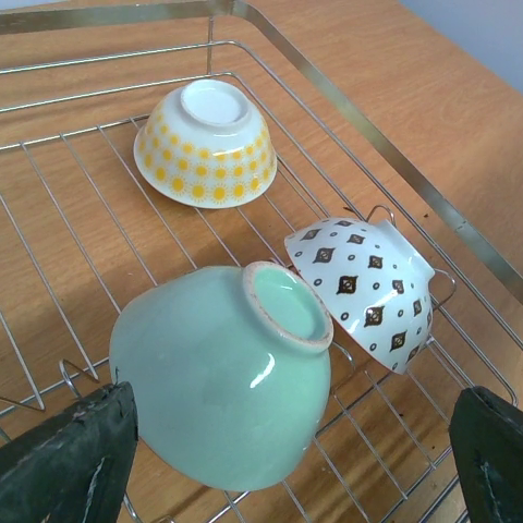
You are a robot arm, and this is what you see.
Q: How wide does the hand have to open to take the bowl at <203, 147>?
A: 10.5 cm
Q: What's the camera's distance to the bowl at <203, 147>?
A: 31.9 cm
